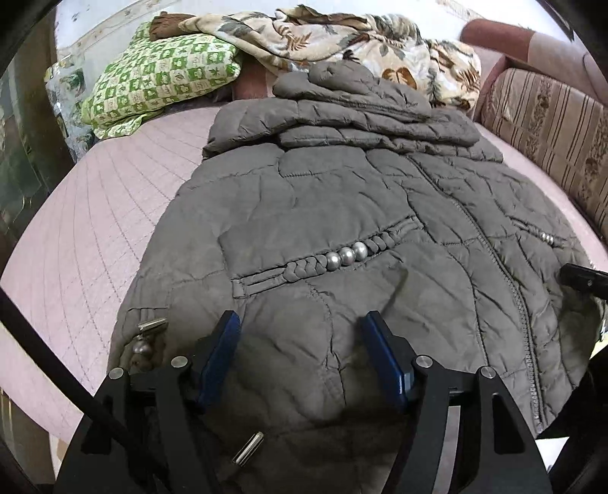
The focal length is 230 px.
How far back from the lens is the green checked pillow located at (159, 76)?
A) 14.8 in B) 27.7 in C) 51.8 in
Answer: A
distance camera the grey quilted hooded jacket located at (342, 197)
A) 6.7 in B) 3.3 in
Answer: A
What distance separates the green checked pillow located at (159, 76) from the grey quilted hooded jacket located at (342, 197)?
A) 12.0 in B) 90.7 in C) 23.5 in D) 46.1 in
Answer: C
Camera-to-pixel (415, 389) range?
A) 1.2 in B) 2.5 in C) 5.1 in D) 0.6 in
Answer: B
